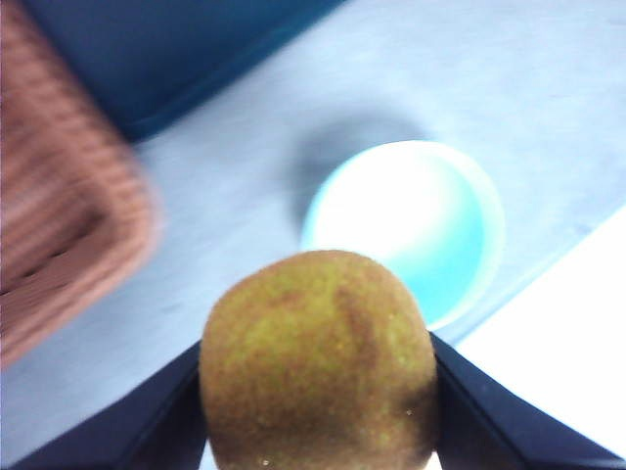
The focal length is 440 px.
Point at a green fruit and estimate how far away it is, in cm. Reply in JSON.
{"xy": [318, 376], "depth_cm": 7.9}
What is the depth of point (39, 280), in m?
0.262
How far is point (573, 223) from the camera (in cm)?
36.1
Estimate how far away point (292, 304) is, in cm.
8.6
